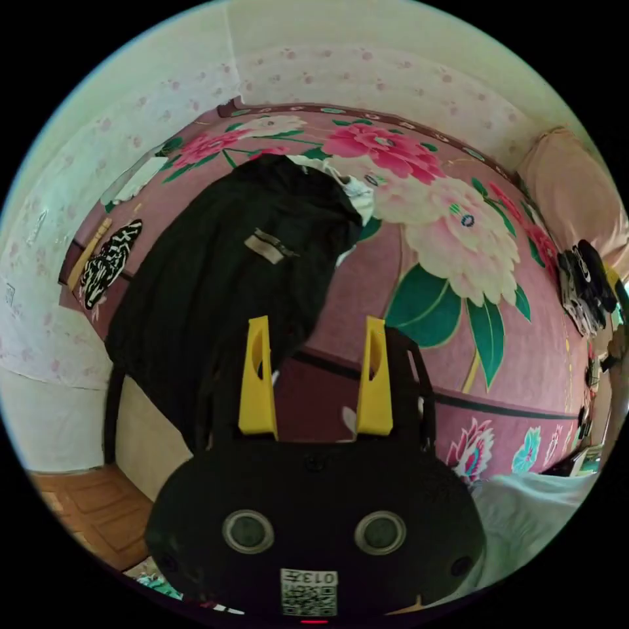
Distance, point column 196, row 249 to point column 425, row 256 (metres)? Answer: 0.427m
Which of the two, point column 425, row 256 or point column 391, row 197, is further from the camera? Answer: point column 391, row 197
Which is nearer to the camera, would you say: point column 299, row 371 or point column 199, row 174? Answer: point column 299, row 371
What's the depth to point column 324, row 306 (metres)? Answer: 0.267m
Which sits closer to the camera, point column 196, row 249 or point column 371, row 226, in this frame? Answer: point column 196, row 249
